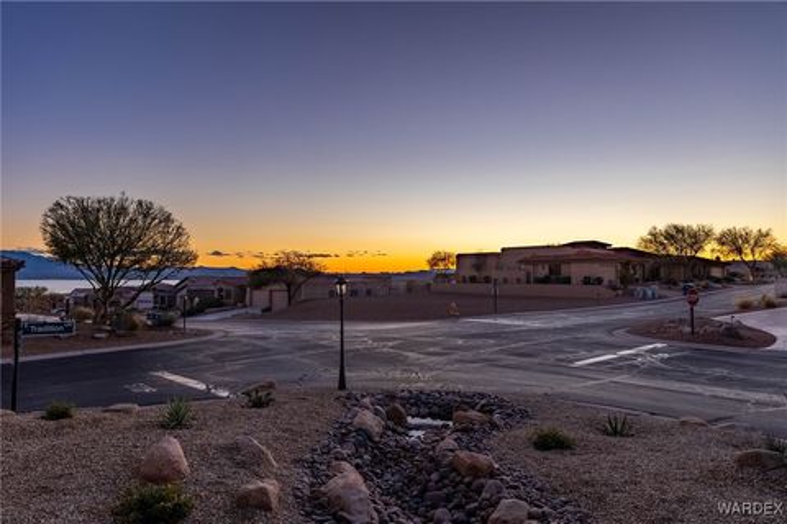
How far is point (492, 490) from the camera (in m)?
8.01
